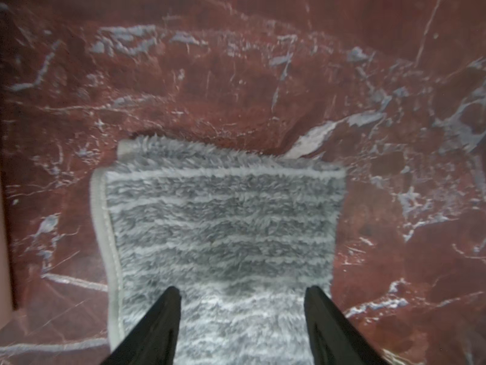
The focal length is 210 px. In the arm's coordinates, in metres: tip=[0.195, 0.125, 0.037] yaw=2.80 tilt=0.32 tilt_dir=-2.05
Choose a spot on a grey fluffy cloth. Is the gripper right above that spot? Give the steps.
Grey fluffy cloth: pixel (215, 222)
Spot straight below the gripper: (241, 263)
Gap right in the image ≈ -0.016 m
Gap up in the image ≈ 0.023 m
Image right, in the arm's axes = (cos(yaw), sin(yaw)) = (cos(2.80), sin(2.80)) = (-0.942, 0.335)
Image up, in the arm's axes = (-sin(yaw), cos(yaw)) = (-0.335, -0.942)
Move = gap right × image right + gap up × image up = -0.016 × (-0.942, 0.335) + 0.023 × (-0.335, -0.942) = (0.007, -0.027) m
Target = tip + move = (0.195, 0.125) + (0.007, -0.027) = (0.202, 0.098) m
Distance to move = √(0.007² + (-0.027)²) = 0.028 m
Lined up (within 0.02 m)? 0.028 ≥ 0.02, so no
